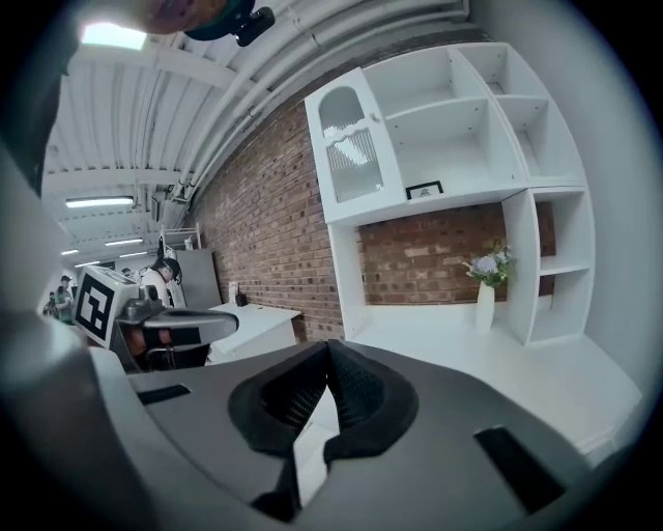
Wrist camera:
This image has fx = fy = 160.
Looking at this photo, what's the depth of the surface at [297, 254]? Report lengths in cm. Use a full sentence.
From the lens, the surface at [297, 254] is about 110.1cm away.

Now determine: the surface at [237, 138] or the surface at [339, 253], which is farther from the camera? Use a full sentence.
Depth comparison of the surface at [237, 138] and the surface at [339, 253]: the farther is the surface at [237, 138].

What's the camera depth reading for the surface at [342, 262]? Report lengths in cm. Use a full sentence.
As far as I can tell, the surface at [342, 262] is 63.9cm from the camera.

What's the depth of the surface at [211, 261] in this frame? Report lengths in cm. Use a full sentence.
The camera sees the surface at [211, 261] at a depth of 185.2cm.

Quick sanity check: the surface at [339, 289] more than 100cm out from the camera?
no

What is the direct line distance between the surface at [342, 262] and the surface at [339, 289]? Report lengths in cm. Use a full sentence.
The surface at [342, 262] and the surface at [339, 289] are 11.0cm apart.

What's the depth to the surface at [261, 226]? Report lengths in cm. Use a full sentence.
The camera sees the surface at [261, 226] at a depth of 127.3cm.

